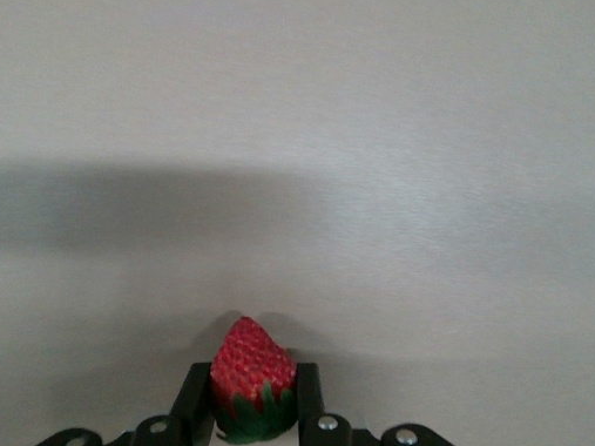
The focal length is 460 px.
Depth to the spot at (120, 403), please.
16.5 cm
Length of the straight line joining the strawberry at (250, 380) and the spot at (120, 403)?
5.9 cm
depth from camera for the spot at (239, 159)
16.4 cm
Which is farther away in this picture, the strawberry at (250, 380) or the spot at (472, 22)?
The spot at (472, 22)
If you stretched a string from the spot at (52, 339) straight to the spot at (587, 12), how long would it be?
23.3 cm
